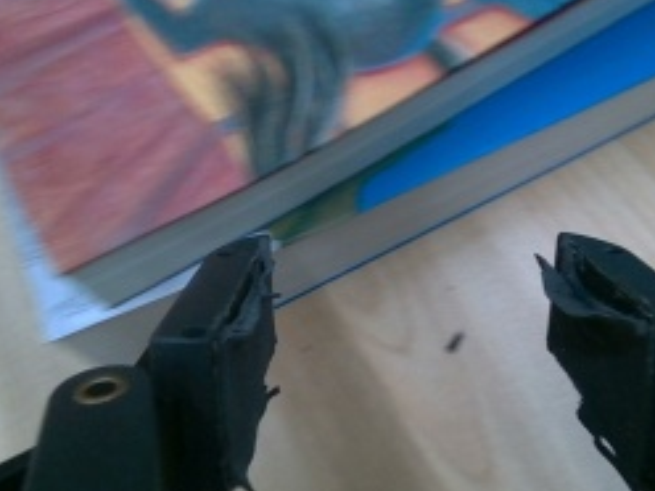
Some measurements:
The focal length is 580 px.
Which object lies further away from the lens, the spot at (460, 69) or the spot at (537, 355)?
Answer: spot at (537, 355)
What's the straight distance from the spot at (537, 355) over to the spot at (524, 122), in centimeters? A rough figure will do. Just the number.
Answer: 6
Is the spot at (93, 397) at less than 10 centimetres from the camera?
Answer: Yes
Is it the spot at (223, 315) or the spot at (183, 19) that's closer to the camera?
Answer: spot at (223, 315)
